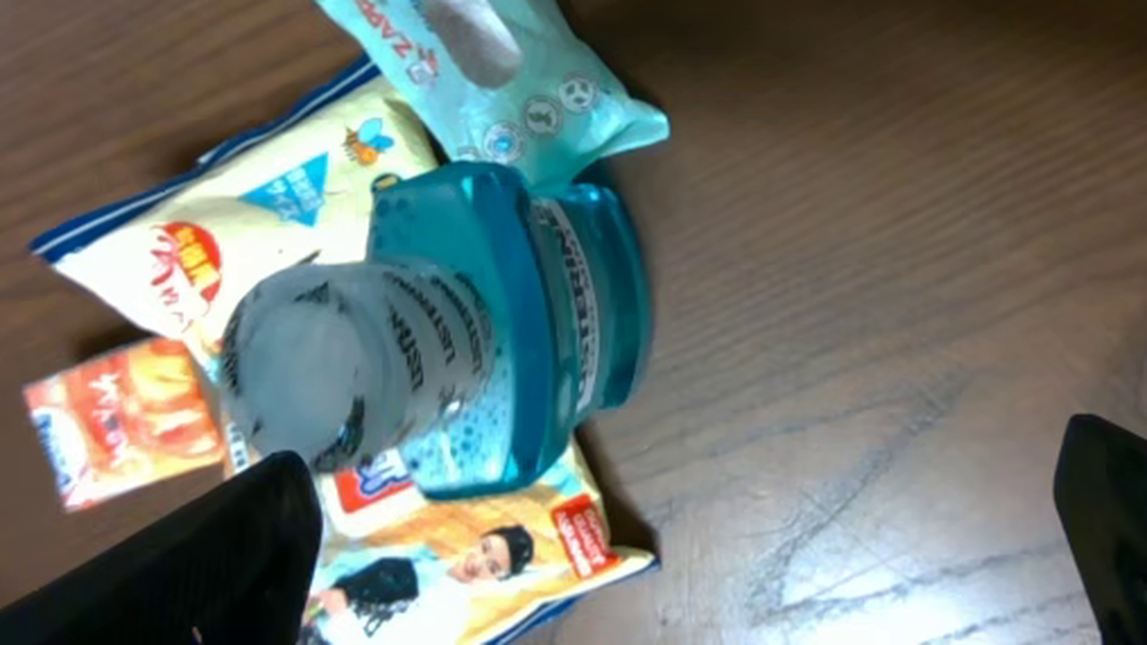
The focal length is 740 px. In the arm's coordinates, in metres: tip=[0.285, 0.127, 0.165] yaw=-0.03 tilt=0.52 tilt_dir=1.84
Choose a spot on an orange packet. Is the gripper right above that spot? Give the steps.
Orange packet: pixel (125, 428)
Spot straight below the gripper: (747, 361)
Gap right in the picture ≈ -0.231 m
Gap up in the picture ≈ -0.029 m
Picture right, in the arm's axes = (cos(yaw), sin(yaw)) = (cos(-0.03), sin(-0.03)) = (1.000, -0.030)
Picture up, in the arm's axes = (-sin(yaw), cos(yaw)) = (0.030, 1.000)
Move = gap right × picture right + gap up × picture up = -0.231 × (1.000, -0.030) + (-0.029) × (0.030, 1.000) = (-0.232, -0.022) m
Goal = tip + move = (0.285, 0.127) + (-0.232, -0.022) = (0.053, 0.105) m
Distance to move = √((-0.232)² + (-0.022)²) = 0.233 m
Lined up (within 0.02 m)? 0.233 ≥ 0.02, so no
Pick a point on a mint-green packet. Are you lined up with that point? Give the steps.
Mint-green packet: pixel (442, 1)
Spot straight below the gripper: (747, 361)
Gap right in the picture ≈ -0.102 m
Gap up in the picture ≈ 0.124 m
Picture right, in the arm's axes = (cos(yaw), sin(yaw)) = (cos(-0.03), sin(-0.03)) = (1.000, -0.030)
Picture up, in the arm's axes = (-sin(yaw), cos(yaw)) = (0.030, 1.000)
Move = gap right × picture right + gap up × picture up = -0.102 × (1.000, -0.030) + 0.124 × (0.030, 1.000) = (-0.098, 0.127) m
Goal = tip + move = (0.285, 0.127) + (-0.098, 0.127) = (0.187, 0.254) m
Distance to move = √((-0.098)² + 0.127²) = 0.160 m
Lined up (within 0.02 m)? 0.160 ≥ 0.02, so no
